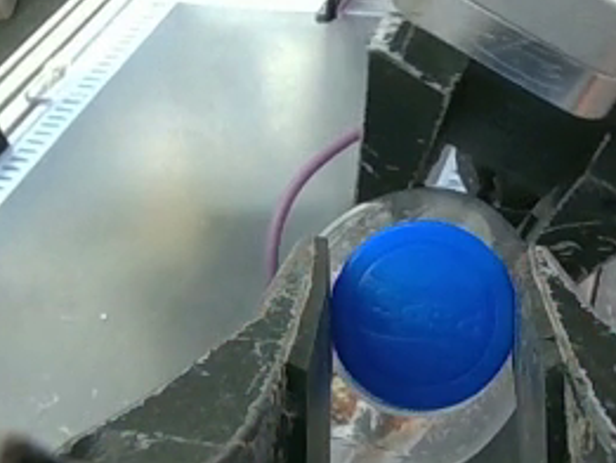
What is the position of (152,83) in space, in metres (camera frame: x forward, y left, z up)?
(0.844, 0.137, 0.132)

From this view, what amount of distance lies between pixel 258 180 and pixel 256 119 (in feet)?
0.249

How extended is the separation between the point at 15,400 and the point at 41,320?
65mm

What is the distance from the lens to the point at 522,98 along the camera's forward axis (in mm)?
201

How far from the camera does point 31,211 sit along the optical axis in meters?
0.754

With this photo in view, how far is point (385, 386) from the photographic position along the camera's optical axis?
0.463 feet

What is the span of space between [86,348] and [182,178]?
0.163 m

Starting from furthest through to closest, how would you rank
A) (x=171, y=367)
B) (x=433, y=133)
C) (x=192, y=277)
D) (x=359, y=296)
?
(x=192, y=277)
(x=171, y=367)
(x=433, y=133)
(x=359, y=296)

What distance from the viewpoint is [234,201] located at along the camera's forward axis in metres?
0.709

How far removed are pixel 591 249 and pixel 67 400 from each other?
46.7 cm

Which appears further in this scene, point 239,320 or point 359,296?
point 239,320

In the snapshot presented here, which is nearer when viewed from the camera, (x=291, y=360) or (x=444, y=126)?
(x=291, y=360)

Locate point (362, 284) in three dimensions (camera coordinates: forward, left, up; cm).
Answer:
(14.2, -0.8, -0.8)

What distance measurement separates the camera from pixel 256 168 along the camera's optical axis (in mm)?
730

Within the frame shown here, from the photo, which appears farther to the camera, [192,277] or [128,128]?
[128,128]

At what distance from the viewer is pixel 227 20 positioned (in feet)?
2.944

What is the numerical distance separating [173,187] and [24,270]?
0.121 m

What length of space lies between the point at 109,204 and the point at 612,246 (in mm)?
577

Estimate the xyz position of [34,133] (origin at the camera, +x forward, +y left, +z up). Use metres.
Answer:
(0.827, 0.231, 0.085)

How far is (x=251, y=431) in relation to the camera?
8.1cm

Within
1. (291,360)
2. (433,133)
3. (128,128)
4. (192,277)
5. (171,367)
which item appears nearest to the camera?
(291,360)

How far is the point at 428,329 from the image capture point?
0.140 meters

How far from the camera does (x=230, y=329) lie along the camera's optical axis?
62.4 centimetres
